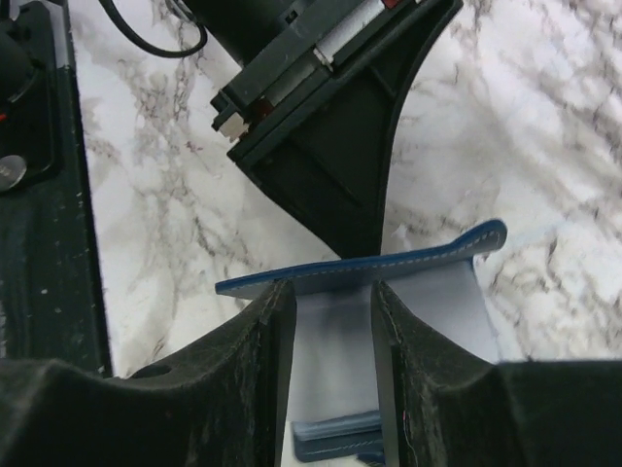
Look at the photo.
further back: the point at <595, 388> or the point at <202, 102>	The point at <202, 102>.
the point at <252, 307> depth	11.5 cm.
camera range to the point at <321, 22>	14.4 cm.
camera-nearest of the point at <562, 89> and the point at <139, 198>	The point at <562, 89>.
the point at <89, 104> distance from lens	33.7 cm.
